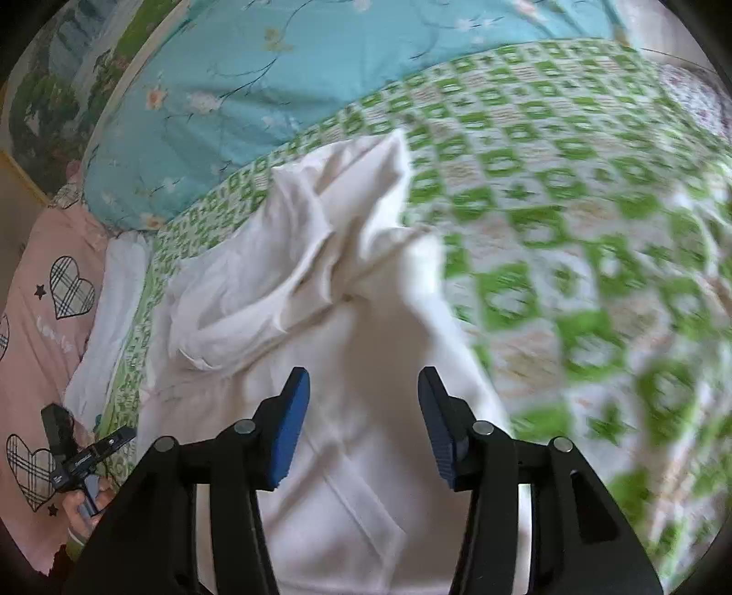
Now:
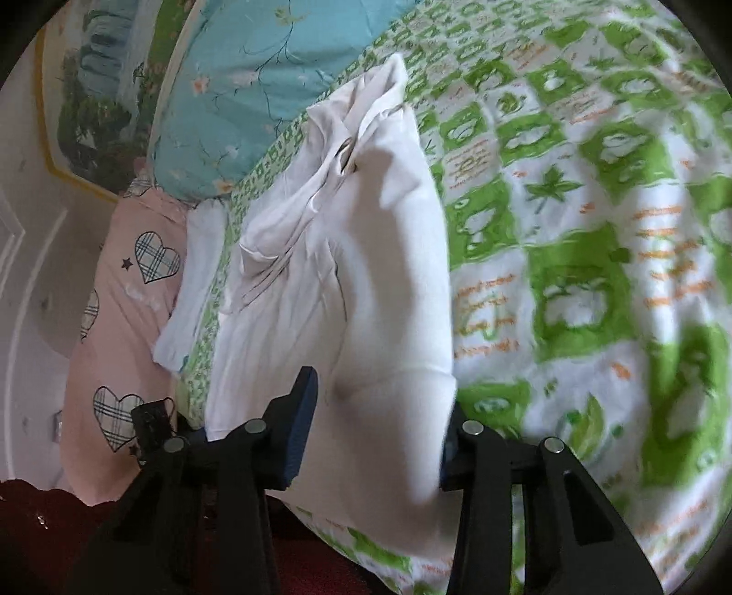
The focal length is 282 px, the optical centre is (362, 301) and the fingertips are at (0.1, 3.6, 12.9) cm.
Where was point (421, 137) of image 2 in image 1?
[448, 285]
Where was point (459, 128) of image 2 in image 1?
[504, 294]
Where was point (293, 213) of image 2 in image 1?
[252, 327]
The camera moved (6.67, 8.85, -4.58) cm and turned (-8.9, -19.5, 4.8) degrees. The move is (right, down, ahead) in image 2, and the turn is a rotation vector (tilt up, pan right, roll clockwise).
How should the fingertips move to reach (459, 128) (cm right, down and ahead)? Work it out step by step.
Match in image 1: (504, 294)
Lens distortion: large, but it mostly cancels out here
Without the rotation = (504, 294) rotated by (8.9, 19.5, -4.8) degrees = (659, 220)
Disparity in x = 659 - 459 = 200 px
Pixels from centre = 659 - 362 = 297 px
Depth = (focal length * move right - pixels from centre * move ahead) / disparity = (282 * 6.67 - 297 * (-4.58)) / 200 = (1880.94 - (-1360.26)) / 200 = 3241.2 / 200 = 16.2 cm
Right of the camera ≈ 6.8 cm
Down from the camera ≈ -12.1 cm
Offset = (right, down, depth) - fingertips = (6.8, -12.1, 16.2) - (0.1, 3.6, 12.9) = (6.7, -15.7, 3.3) cm
Would the fingertips close on that exact spot? no
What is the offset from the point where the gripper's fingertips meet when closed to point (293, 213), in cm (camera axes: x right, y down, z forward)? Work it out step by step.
Match in image 1: (252, 327)
Lens distortion: too large to triangulate
Depth ≈ 30.3 cm
Right of the camera ≈ -8.0 cm
Down from the camera ≈ -10.0 cm
Offset = (right, down, depth) - fingertips = (-8.0, -10.0, 30.3) - (0.1, 3.6, 12.9) = (-8.1, -13.6, 17.4) cm
Would the fingertips close on that exact spot? no
